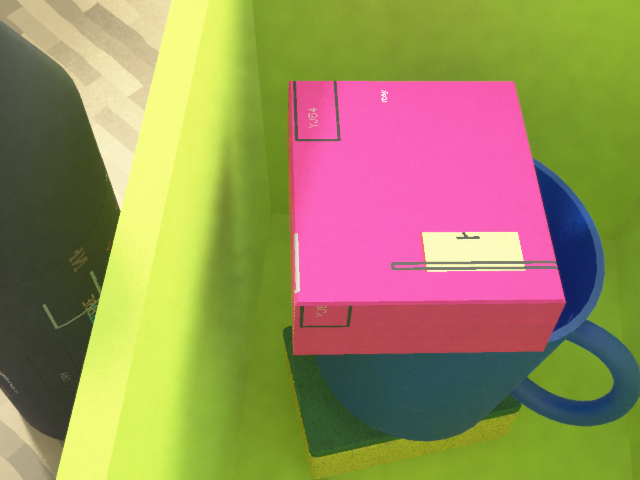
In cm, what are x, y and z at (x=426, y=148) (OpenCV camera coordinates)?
(3.4, -2.9, 30.2)

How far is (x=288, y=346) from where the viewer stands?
415 mm

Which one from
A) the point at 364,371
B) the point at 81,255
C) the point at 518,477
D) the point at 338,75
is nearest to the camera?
the point at 81,255

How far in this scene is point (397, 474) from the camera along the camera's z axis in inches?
16.68

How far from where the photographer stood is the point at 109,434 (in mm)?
209

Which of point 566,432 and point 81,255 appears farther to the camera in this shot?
point 566,432

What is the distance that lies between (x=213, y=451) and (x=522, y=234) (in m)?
0.150

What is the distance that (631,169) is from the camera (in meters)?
0.433

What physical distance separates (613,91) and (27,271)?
24.2 cm

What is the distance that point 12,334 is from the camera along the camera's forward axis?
335 millimetres

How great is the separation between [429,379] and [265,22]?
0.154m

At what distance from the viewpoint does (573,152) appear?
16.79 inches

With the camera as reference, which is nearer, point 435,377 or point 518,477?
point 435,377

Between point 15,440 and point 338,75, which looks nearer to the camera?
point 338,75

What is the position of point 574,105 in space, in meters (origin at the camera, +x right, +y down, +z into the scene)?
(0.108, -0.057, 0.399)

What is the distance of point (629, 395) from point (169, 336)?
17.6cm

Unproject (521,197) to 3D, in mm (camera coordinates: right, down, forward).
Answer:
(62, -13, 292)

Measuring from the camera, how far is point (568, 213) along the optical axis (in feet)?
1.158

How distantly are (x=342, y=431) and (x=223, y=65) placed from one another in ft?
0.548

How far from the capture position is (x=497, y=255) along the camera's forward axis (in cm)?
27.8

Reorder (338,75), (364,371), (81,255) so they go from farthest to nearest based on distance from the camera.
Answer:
(338,75) > (364,371) > (81,255)

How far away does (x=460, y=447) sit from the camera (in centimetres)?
43.0

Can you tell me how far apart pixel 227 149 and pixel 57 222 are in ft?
0.220
